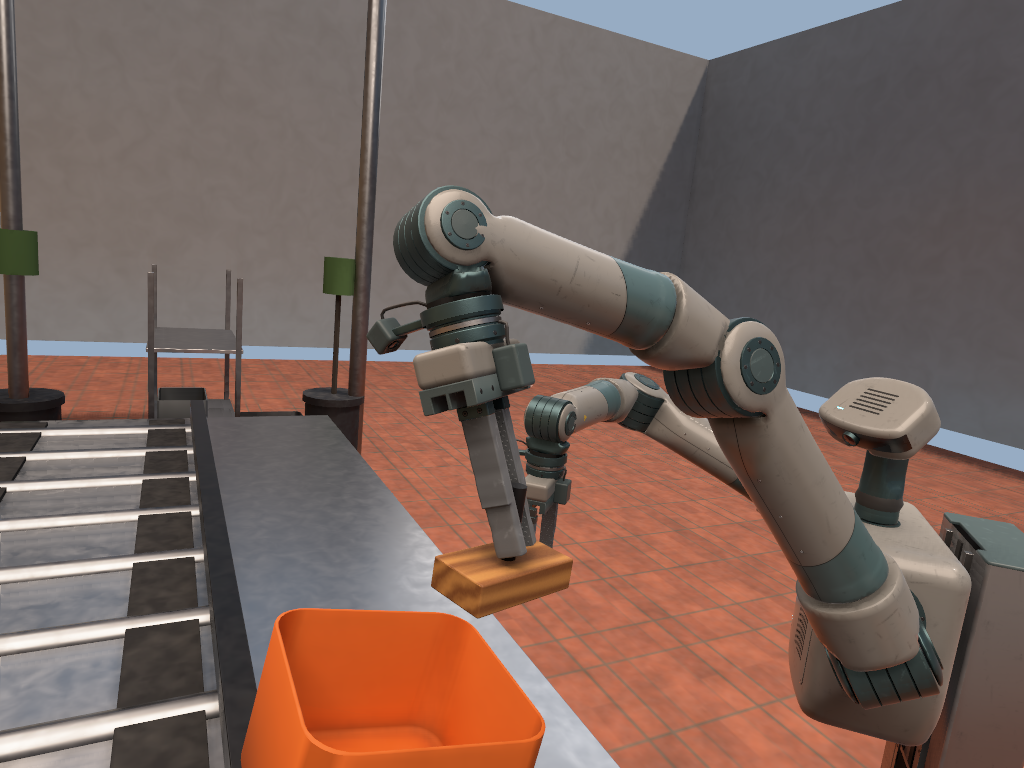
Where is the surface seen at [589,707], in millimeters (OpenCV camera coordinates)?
(297, 1240, 2549)

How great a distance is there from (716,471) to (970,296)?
9.822 m

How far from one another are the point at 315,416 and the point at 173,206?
8363 mm

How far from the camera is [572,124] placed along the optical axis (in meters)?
12.421

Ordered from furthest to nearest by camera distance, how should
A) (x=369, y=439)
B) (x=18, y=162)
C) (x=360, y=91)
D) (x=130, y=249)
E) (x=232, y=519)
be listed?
(x=360, y=91) > (x=130, y=249) > (x=369, y=439) > (x=18, y=162) > (x=232, y=519)

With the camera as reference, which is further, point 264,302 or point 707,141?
point 707,141

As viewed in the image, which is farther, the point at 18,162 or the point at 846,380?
the point at 846,380

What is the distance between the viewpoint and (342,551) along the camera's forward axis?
5.722 feet

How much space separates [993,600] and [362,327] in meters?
4.231

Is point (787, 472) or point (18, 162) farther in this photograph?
point (18, 162)

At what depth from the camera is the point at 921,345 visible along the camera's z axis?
9.658 m

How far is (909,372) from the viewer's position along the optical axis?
9.815m

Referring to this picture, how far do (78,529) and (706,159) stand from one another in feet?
45.234

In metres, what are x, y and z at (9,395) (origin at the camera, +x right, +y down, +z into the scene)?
(-2.940, 0.067, 3.889)

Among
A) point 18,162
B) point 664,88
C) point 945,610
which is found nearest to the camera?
point 945,610

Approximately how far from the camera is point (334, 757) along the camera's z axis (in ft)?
2.195

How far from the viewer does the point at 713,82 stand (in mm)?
13372

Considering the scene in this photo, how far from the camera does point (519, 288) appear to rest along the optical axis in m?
0.563

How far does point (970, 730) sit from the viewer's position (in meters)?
0.926

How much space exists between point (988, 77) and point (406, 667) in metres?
11.163

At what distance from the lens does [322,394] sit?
475.8cm

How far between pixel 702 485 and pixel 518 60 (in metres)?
9.168

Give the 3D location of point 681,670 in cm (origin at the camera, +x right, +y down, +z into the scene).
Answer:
(72.6, 122.7, 284.6)
